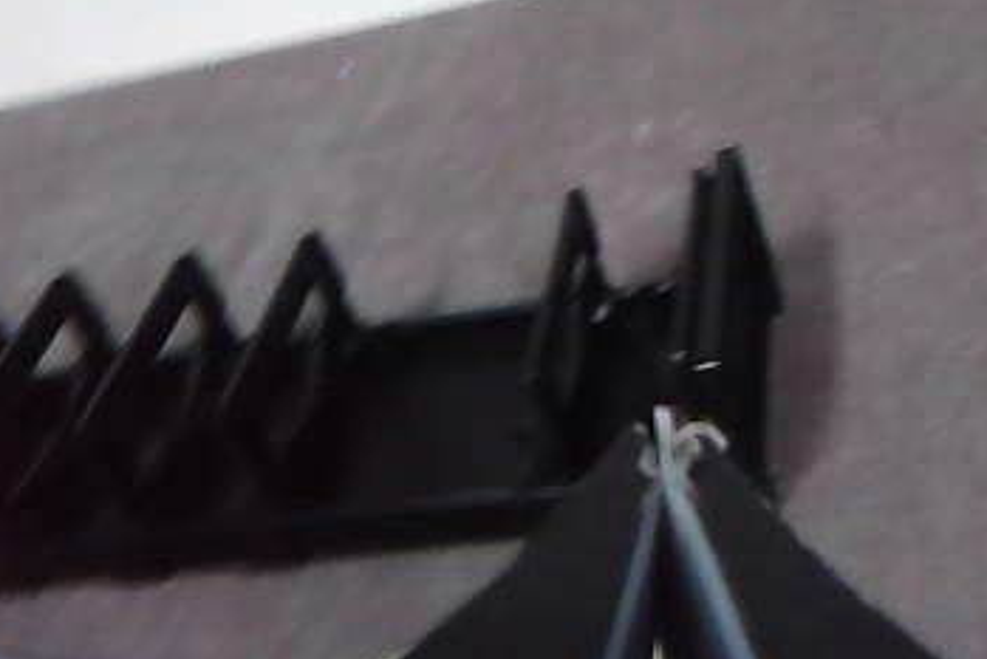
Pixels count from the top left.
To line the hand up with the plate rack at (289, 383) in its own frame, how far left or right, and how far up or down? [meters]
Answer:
left by 0.156, then down by 0.180
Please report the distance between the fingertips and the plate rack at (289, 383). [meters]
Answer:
0.417
